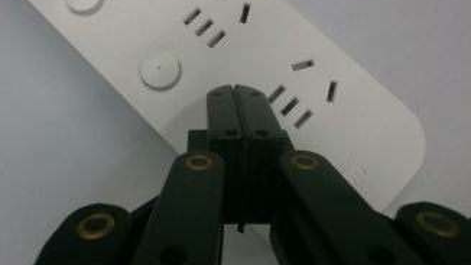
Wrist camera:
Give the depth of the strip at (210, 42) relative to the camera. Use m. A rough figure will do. Depth: 0.12 m.
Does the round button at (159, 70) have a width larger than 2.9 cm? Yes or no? No.
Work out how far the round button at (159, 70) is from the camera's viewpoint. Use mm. That's 112 mm.
